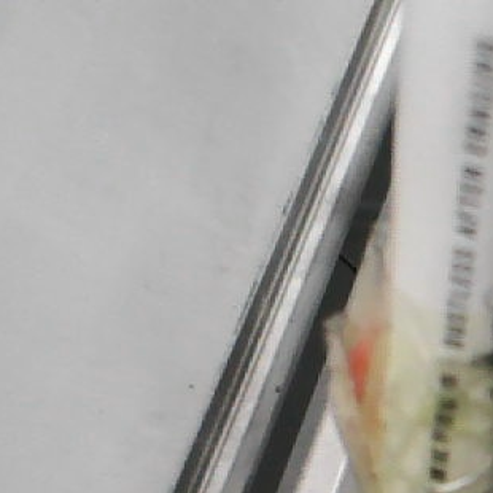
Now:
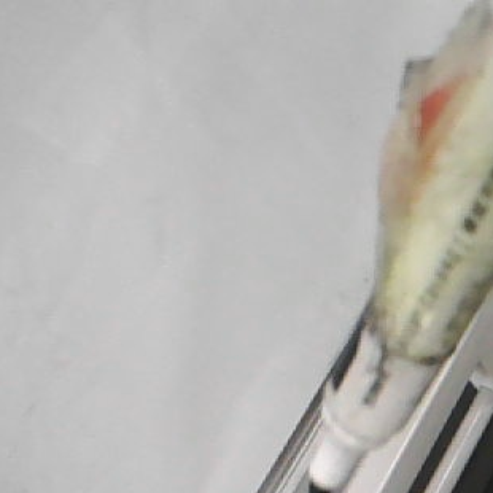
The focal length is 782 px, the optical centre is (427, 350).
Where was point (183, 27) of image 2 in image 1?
out of view
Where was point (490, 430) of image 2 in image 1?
out of view
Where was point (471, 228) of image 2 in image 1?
moved
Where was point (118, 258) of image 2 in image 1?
out of view
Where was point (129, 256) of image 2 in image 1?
out of view
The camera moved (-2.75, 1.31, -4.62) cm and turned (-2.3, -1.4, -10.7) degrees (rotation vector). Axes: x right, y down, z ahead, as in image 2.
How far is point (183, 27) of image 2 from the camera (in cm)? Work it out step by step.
Same point in image 1: out of view, so can't triangulate
Depth ~ 15.8 cm
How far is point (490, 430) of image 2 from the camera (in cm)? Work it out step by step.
Same point in image 1: out of view, so can't triangulate
Depth ~ 35.3 cm
